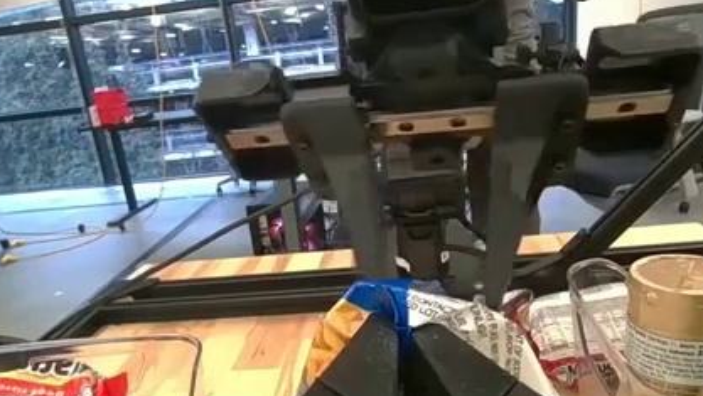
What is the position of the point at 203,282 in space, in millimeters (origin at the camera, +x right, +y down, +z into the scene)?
(-178, 102, 651)

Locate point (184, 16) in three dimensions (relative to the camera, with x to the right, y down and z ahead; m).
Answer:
(-1.349, -1.462, 4.535)

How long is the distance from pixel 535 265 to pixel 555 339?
16.4cm

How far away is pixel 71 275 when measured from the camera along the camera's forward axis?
3206mm

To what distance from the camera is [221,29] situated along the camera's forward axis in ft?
14.952

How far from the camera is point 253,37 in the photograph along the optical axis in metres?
4.576

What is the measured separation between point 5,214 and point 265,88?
5.106 m

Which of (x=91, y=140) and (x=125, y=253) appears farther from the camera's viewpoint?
(x=91, y=140)

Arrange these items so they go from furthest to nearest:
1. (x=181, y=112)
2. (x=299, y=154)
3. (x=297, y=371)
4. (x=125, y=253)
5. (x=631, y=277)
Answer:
1. (x=181, y=112)
2. (x=125, y=253)
3. (x=297, y=371)
4. (x=631, y=277)
5. (x=299, y=154)

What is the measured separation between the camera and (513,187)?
0.181 m

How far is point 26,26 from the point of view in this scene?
14.946 feet

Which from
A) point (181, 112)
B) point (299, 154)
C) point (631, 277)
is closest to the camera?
point (299, 154)

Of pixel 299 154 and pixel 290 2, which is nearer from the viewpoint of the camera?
pixel 299 154

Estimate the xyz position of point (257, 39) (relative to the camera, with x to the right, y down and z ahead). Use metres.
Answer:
(-0.771, -1.284, 4.575)

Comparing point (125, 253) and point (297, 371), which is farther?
point (125, 253)

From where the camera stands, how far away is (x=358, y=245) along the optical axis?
0.185m

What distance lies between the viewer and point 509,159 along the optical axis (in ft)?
0.606

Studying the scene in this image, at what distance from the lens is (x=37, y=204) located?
14.974 ft

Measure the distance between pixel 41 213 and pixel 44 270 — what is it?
1300 millimetres

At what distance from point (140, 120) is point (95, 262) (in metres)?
1.185

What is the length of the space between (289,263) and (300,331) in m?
0.192

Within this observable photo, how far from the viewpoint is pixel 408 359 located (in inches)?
3.50

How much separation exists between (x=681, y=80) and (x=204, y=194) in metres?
4.459
